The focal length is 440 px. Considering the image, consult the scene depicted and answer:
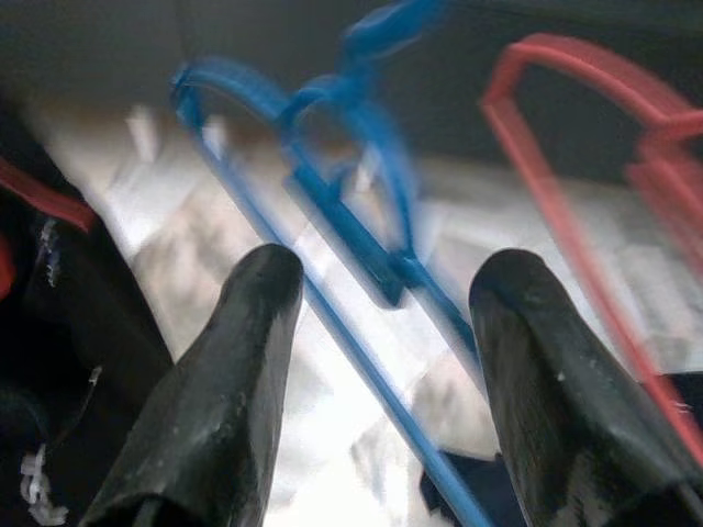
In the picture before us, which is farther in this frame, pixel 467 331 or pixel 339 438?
pixel 339 438

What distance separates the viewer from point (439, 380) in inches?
32.72

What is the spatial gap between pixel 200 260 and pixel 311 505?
0.527 m

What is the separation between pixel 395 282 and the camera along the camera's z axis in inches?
4.05

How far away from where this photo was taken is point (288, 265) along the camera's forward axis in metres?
0.099

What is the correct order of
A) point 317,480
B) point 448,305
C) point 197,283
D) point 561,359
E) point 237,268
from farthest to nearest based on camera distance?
point 197,283 > point 317,480 > point 448,305 > point 237,268 > point 561,359

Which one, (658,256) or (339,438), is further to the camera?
(658,256)

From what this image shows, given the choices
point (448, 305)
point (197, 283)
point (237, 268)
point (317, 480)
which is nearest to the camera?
point (237, 268)

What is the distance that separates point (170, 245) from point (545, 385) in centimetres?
98.5

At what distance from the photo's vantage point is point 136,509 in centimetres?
5.5

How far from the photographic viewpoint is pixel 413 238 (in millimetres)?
108

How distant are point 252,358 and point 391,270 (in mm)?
49

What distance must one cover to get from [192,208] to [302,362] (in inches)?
18.03

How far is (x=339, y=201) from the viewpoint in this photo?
12.4 centimetres

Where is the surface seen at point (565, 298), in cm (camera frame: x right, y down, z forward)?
(4.0, 0.6, 8.2)

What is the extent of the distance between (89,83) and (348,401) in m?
0.824

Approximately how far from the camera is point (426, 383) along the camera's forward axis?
0.826 metres

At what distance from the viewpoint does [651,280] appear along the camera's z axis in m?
1.008

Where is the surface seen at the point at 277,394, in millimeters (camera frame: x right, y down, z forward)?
(-13, 23, 78)

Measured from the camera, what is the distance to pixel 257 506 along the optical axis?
0.221 ft

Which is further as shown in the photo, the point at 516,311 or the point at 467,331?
the point at 467,331

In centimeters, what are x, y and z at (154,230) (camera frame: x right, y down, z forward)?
(-43.9, -7.9, 97.6)
